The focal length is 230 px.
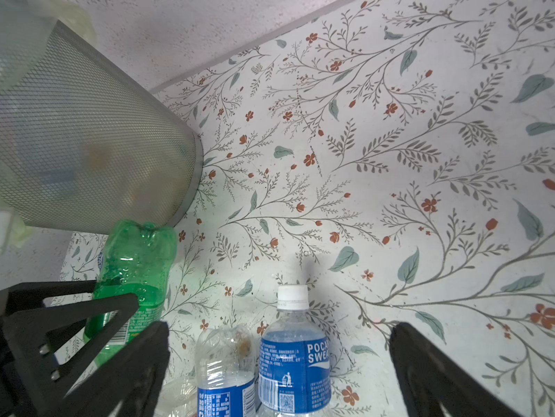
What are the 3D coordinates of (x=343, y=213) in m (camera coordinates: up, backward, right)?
(-0.006, -0.266, 0.076)

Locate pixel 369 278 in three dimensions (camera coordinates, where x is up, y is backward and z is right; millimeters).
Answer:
(-66, -236, 94)

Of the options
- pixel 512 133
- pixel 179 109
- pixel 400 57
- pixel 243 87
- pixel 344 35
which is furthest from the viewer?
pixel 179 109

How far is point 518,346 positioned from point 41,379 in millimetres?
337

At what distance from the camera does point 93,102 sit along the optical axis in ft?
0.851

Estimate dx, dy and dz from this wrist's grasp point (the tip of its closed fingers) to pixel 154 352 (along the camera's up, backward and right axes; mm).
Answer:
(0, 10, -47)

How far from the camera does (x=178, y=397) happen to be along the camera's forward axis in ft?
0.930

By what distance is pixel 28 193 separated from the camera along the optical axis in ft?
0.792

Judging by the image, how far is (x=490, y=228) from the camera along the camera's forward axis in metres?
0.199

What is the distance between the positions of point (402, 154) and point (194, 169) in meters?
0.306

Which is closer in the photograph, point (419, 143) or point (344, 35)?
point (419, 143)

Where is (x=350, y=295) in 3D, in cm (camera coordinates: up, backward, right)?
(-8.4, -24.0, 7.6)

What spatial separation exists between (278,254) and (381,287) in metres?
0.121

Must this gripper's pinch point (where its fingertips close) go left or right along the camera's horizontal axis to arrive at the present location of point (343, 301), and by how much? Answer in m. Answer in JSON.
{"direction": "right", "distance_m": 0.067}

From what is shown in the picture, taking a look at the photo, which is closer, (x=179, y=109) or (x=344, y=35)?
(x=344, y=35)

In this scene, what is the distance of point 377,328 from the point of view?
0.221 meters

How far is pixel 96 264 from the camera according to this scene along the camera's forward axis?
49.1 cm

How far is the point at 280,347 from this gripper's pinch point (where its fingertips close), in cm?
12.2

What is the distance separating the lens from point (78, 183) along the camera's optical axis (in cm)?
27.1

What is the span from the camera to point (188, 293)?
0.349 meters

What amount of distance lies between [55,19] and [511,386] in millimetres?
493

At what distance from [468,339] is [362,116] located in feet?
0.761

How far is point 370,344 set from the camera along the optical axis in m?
0.221

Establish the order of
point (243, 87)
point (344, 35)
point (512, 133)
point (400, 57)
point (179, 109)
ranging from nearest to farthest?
point (512, 133)
point (400, 57)
point (344, 35)
point (243, 87)
point (179, 109)

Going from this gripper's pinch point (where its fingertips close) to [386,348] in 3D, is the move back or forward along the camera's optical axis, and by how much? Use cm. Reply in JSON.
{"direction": "forward", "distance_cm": 11.8}

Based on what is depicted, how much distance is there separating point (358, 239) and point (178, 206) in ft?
0.922
